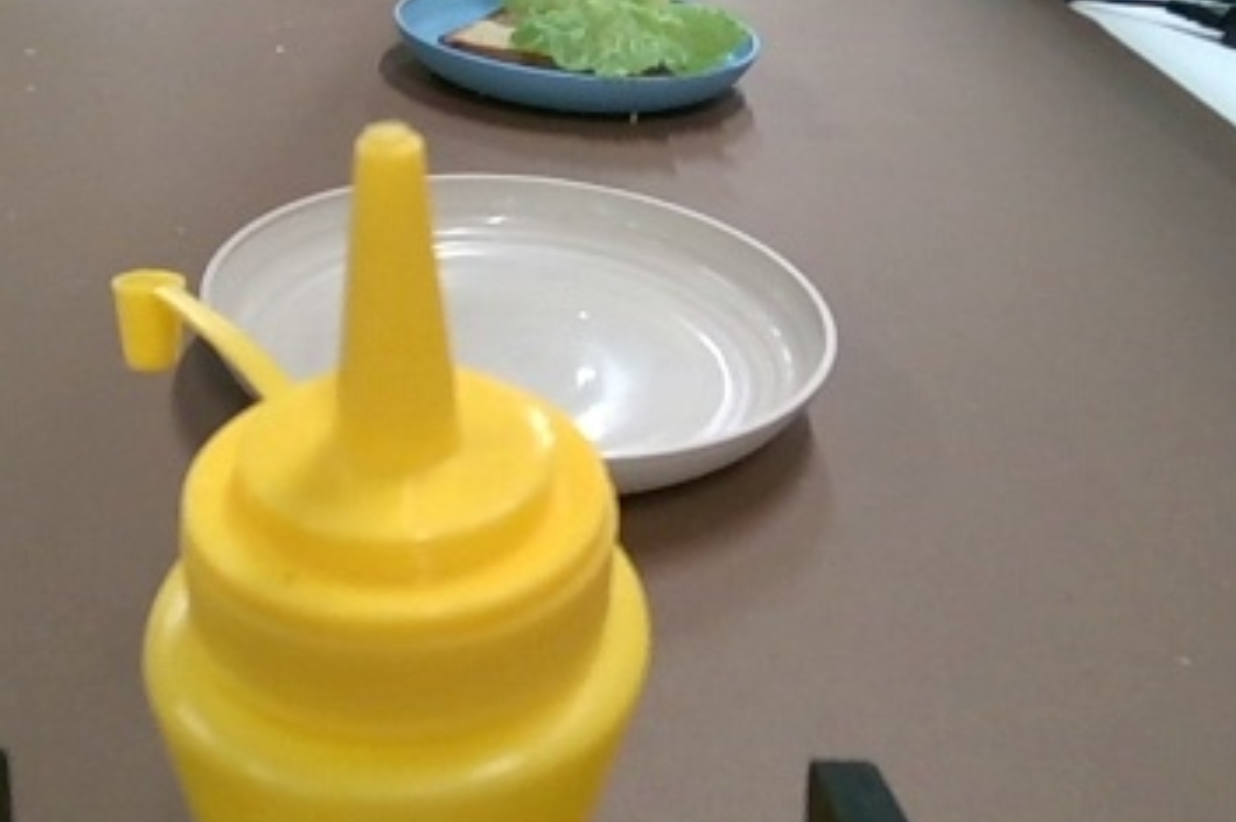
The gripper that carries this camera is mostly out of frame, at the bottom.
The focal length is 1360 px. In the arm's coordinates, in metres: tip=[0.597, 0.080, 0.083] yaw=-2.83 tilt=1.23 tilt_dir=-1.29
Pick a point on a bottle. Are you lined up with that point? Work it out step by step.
Bottle: at (397, 673)
Spot straight below the gripper: below the image
Offset right in the image ≈ -0.003 m
Offset up in the image ≈ -0.038 m (measured in the arm's xy plane; from this camera angle, the point appears above the landing spot)
Image right, in the arm's axes = (cos(yaw), sin(yaw)) = (cos(-2.83), sin(-2.83)) = (-0.952, -0.307)
Image up, in the arm's axes = (-sin(yaw), cos(yaw)) = (0.307, -0.952)
Move = offset right * image right + offset up * image up = -0.003 * (-0.952, -0.307) + (-0.038) * (0.307, -0.952) = (-0.009, 0.037) m
Target = tip + move = (0.597, 0.080) + (-0.009, 0.037) = (0.588, 0.117) m
Distance to move = sqrt((-0.009)^2 + 0.037^2) = 0.038 m
Lined up (within 0.02 m)? 0.038 >= 0.02, so no
